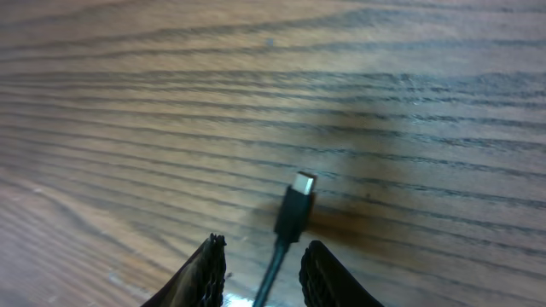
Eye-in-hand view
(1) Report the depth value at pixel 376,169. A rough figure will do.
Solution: Pixel 376,169 sits about 11 centimetres away.
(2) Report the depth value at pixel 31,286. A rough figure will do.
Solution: Pixel 31,286 sits about 17 centimetres away.
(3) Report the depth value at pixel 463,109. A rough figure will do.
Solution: Pixel 463,109 sits about 10 centimetres away.
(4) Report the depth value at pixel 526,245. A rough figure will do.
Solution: Pixel 526,245 sits about 10 centimetres away.
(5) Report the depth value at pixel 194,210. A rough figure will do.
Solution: Pixel 194,210 sits about 13 centimetres away.
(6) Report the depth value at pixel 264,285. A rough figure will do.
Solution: Pixel 264,285 sits about 12 centimetres away.
